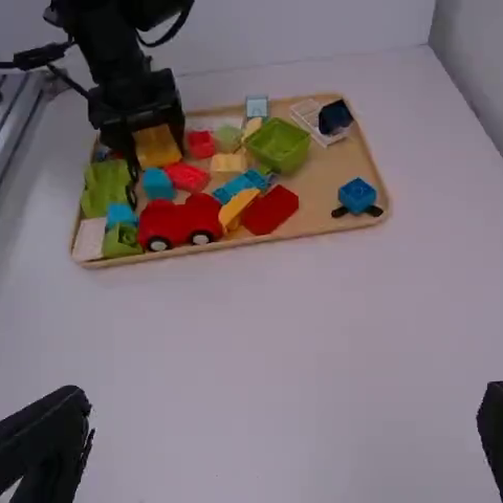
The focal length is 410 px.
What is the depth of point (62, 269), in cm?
47.0
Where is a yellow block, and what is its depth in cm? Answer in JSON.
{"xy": [232, 210], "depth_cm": 46.2}
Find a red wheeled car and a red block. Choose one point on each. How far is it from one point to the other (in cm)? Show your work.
Red wheeled car: pixel (169, 224), depth ≈ 45.8 cm
Red block: pixel (271, 210), depth ≈ 47.3 cm
Difference across the image ≈ 11.5 cm
Depth difference = 47.3 - 45.8 = 1.5 cm
Straight-line distance = √(difference across the image² + depth difference²) = √(11.5² + 1.5²) = 11.6 cm
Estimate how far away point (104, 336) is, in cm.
41.5
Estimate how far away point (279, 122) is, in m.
0.530
